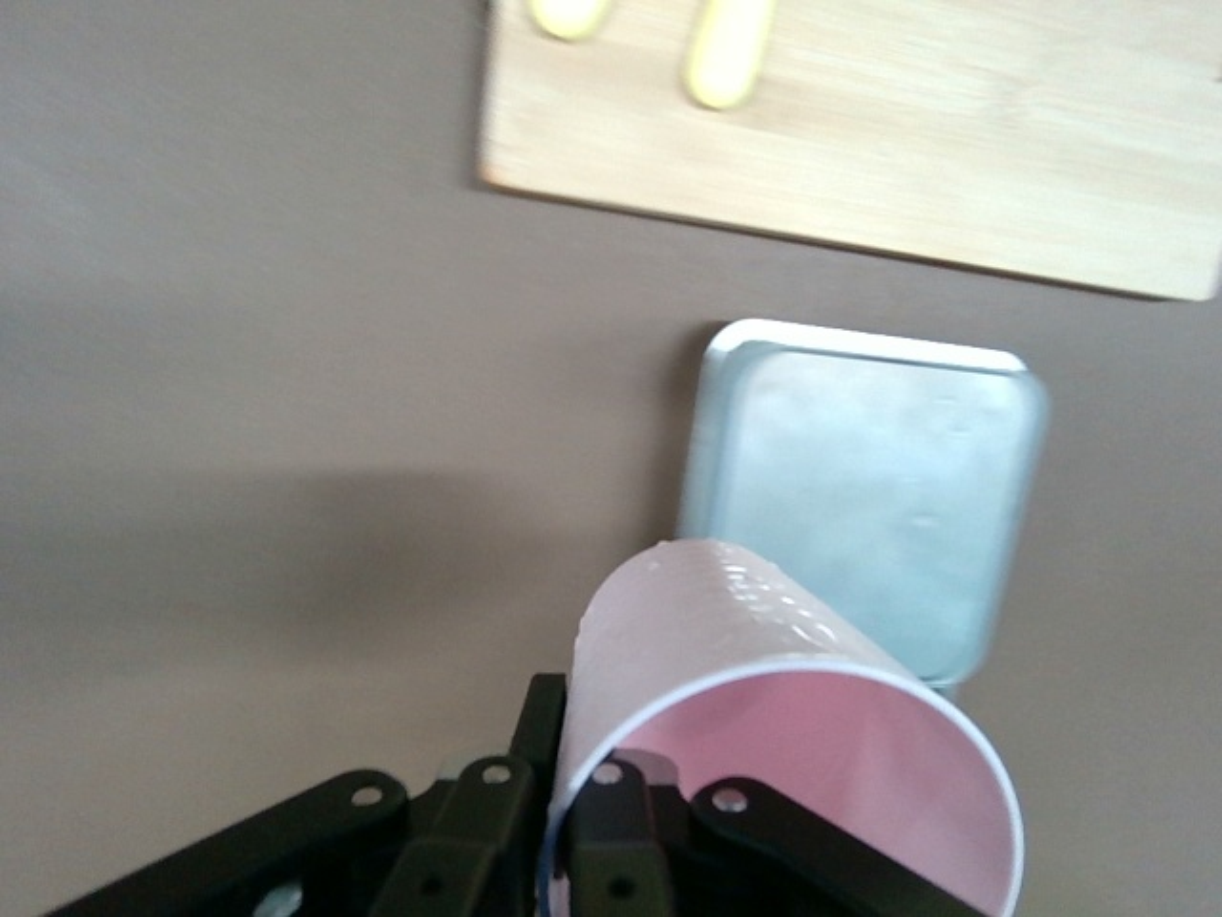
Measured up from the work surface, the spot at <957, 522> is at four centimetres.
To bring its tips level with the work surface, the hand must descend fifteen centimetres.
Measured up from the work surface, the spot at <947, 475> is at four centimetres.
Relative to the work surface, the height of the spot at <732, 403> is four centimetres.
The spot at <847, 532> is four centimetres above the work surface.
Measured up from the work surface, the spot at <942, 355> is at three centimetres.
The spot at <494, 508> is zero centimetres above the work surface.
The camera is twenty-nine centimetres above the work surface.
